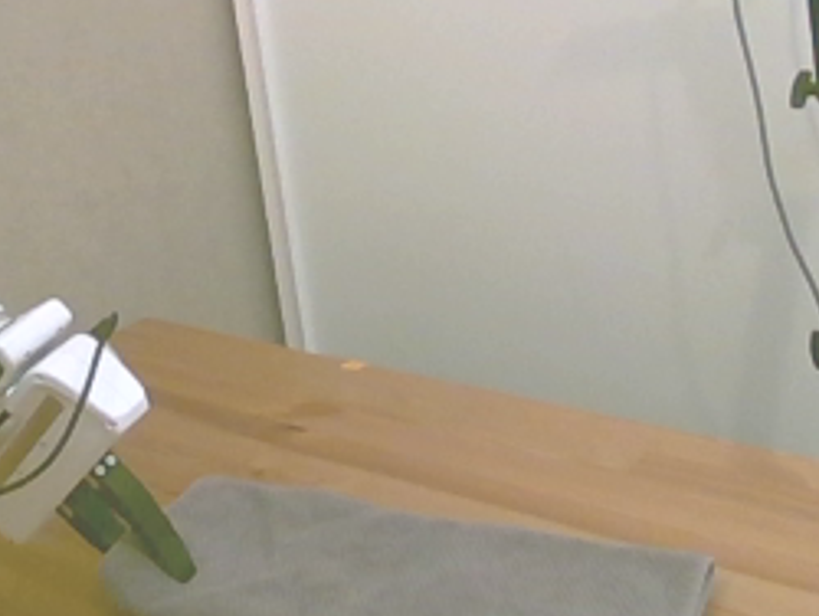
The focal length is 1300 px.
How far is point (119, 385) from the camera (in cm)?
84.8
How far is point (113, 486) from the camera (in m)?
0.878
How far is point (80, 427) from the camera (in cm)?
85.3
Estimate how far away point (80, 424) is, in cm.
85.2
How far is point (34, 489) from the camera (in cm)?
91.0
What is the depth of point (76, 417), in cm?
85.1
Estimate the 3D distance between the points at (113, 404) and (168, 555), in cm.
12.3
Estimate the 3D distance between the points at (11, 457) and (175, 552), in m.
0.135
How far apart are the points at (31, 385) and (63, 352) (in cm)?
3.1
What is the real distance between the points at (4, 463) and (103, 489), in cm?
8.6
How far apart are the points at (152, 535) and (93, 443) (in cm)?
8.1
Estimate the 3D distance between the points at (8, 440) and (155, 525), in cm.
12.1
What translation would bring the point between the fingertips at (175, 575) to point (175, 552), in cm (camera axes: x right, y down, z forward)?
0.2, -2.0, -1.5
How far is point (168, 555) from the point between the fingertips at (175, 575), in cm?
2.7
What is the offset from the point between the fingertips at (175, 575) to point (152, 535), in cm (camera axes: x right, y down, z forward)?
-1.3, -3.3, -2.1
